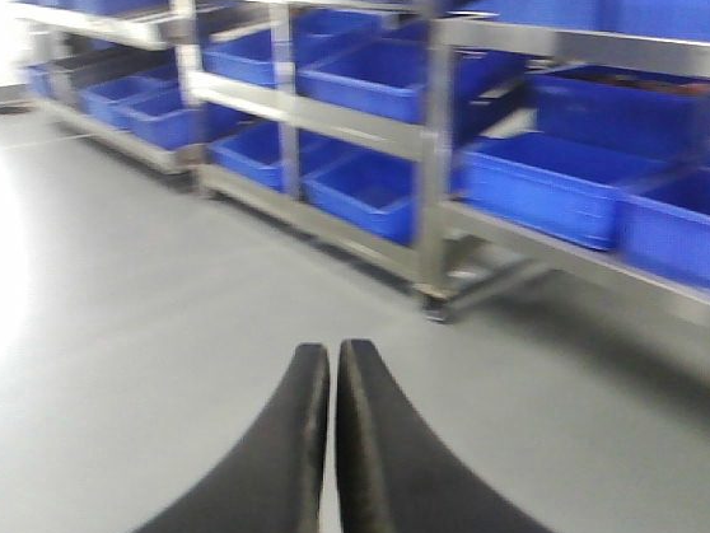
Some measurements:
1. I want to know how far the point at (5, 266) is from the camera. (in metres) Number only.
1.98
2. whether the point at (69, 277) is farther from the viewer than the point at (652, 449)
Yep.
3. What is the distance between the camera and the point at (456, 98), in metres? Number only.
1.65
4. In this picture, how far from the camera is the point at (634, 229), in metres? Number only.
1.41
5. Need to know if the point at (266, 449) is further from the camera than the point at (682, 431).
Nope.
